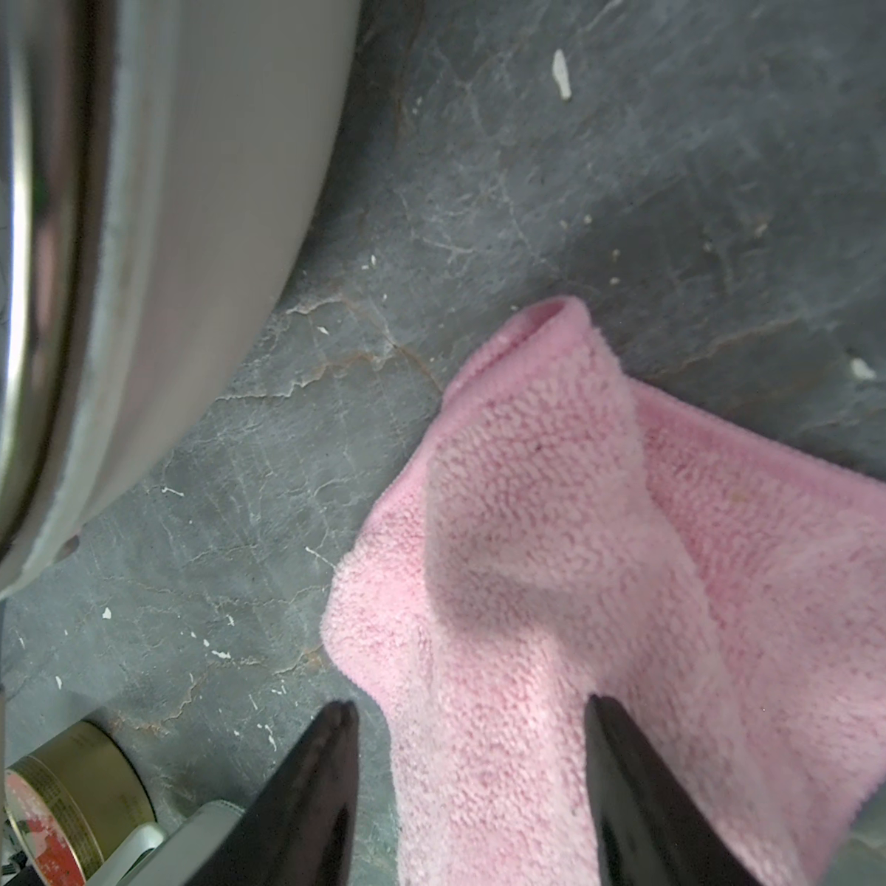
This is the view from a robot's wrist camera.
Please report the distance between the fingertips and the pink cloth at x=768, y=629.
2.6 in

